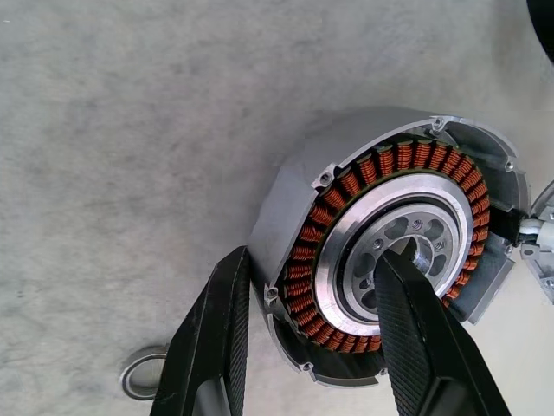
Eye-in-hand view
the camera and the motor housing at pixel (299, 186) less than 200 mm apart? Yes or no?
yes
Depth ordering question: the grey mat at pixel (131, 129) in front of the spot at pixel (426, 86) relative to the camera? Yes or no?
yes
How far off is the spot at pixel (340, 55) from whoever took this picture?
The depth is 109 mm.
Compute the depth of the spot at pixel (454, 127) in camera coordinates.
Close to 101 mm.
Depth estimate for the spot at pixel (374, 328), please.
108 mm.
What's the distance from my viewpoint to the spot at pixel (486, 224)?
113 mm.
